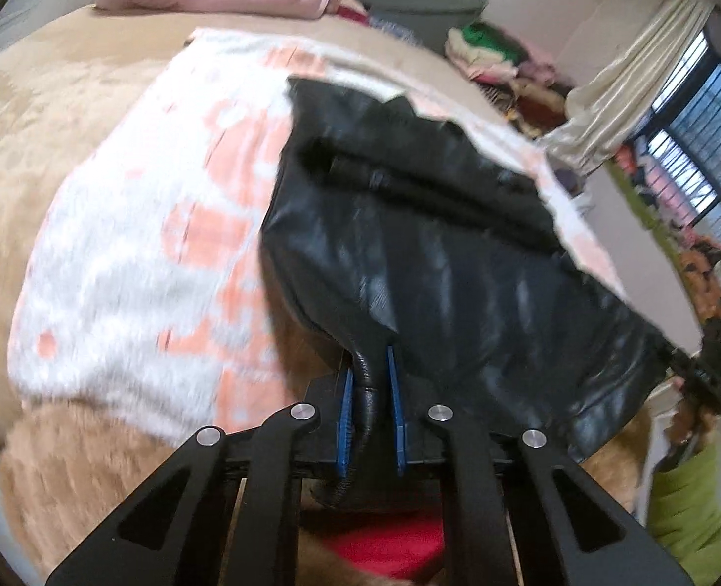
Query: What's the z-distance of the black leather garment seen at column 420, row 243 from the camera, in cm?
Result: 26.6
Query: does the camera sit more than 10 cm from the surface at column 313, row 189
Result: Yes.
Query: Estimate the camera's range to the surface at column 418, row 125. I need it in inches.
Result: 13.6
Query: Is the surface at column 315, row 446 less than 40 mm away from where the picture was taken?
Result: No.
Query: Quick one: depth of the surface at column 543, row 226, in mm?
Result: 379
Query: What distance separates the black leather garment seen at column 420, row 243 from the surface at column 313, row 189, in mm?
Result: 105
